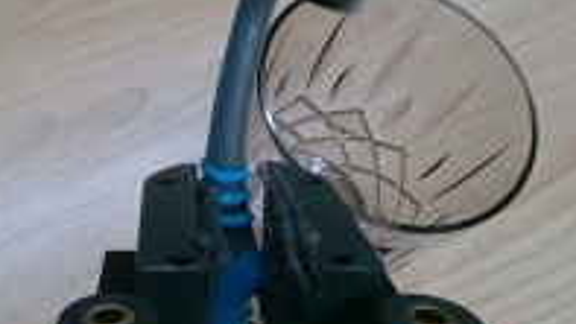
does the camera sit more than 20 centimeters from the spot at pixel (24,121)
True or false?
True
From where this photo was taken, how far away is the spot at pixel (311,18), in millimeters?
192 millimeters
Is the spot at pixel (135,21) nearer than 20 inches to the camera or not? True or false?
True
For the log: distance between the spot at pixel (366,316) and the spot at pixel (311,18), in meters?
0.130 meters
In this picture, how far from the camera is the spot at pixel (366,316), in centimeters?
7.7 centimeters
